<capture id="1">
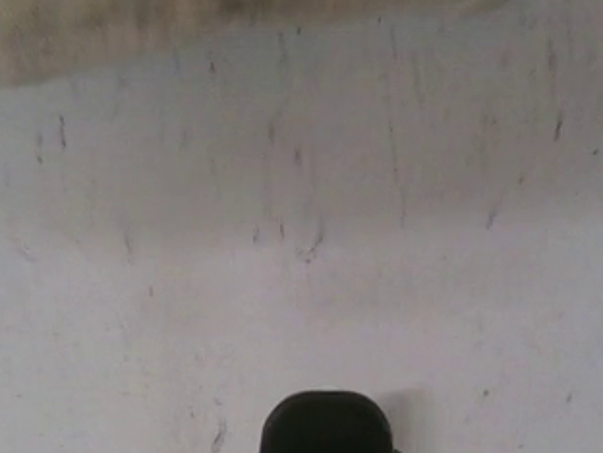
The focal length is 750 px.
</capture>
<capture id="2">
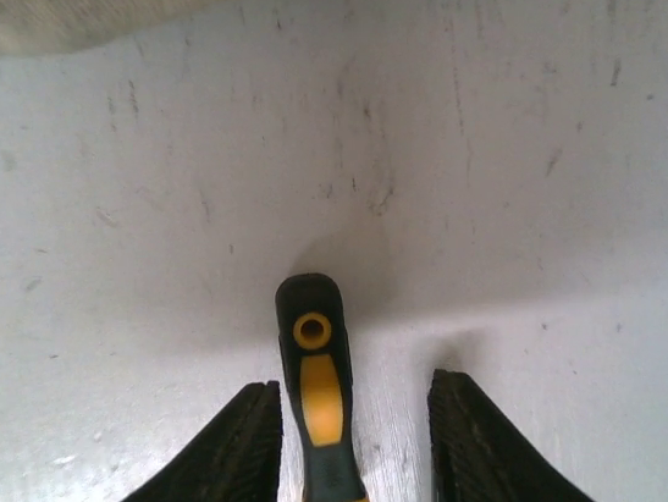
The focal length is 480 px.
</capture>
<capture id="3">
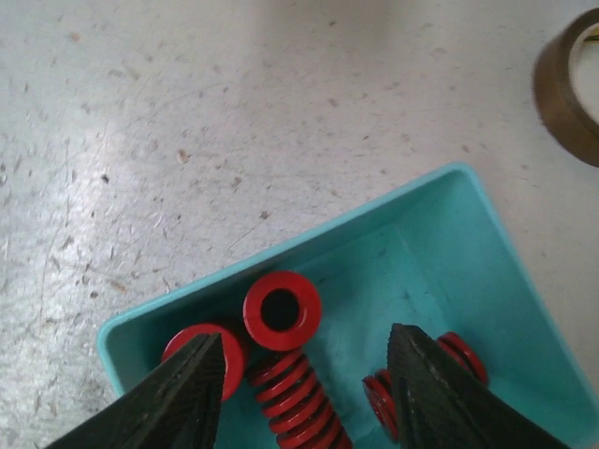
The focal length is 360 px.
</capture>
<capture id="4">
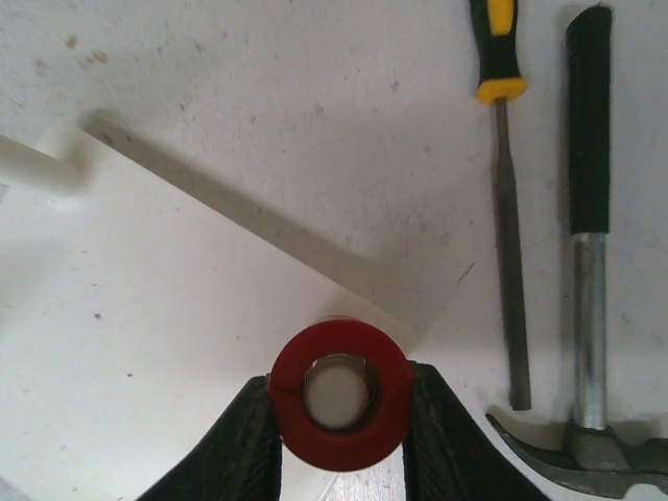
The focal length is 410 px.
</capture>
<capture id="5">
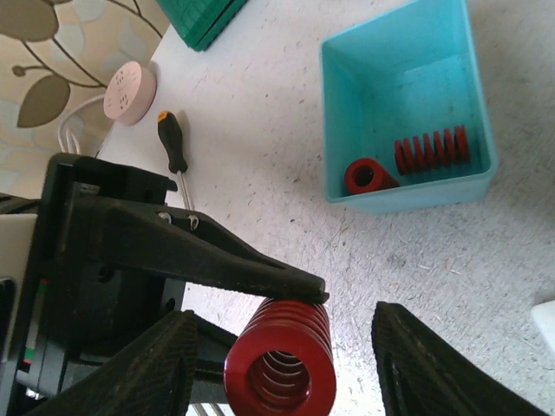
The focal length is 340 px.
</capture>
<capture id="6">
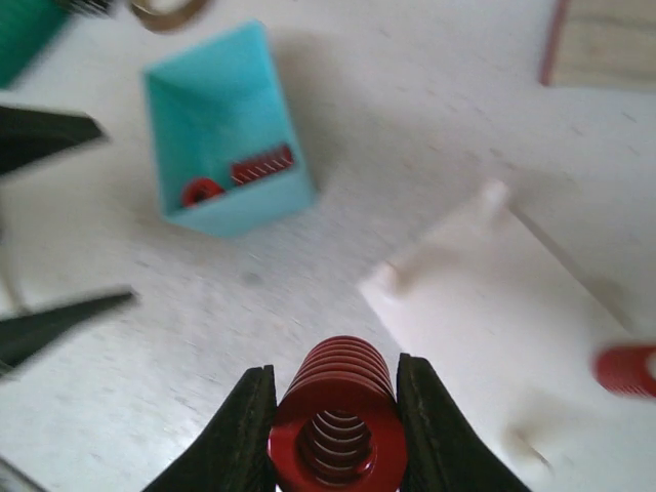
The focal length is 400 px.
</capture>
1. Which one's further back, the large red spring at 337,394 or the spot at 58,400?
spot at 58,400
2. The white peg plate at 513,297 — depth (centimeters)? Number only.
27.3
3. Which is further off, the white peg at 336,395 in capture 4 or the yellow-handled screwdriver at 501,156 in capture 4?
yellow-handled screwdriver
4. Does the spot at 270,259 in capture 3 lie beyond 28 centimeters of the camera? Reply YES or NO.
NO
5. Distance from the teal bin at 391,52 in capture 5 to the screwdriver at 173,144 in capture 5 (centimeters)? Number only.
28.7
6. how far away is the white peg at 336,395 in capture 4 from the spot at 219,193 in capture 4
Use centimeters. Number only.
10.4
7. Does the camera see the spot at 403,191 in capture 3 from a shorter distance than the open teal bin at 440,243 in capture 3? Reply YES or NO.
YES
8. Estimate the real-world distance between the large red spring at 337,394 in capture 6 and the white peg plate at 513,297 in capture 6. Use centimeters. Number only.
22.5
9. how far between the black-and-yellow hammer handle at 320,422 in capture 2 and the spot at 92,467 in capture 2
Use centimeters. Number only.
5.7
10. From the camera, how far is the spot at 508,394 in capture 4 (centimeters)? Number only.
15.0
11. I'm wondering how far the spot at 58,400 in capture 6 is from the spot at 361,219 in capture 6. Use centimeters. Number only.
30.4
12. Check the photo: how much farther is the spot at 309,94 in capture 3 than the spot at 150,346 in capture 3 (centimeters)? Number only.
6.6
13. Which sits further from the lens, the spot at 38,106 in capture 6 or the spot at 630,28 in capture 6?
spot at 38,106 in capture 6
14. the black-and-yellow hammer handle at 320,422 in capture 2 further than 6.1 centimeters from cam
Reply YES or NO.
YES
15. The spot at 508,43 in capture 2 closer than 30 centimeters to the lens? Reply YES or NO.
YES
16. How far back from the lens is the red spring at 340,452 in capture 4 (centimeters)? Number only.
8.4
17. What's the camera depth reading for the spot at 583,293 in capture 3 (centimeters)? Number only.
20.4
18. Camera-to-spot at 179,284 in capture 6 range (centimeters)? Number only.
34.2
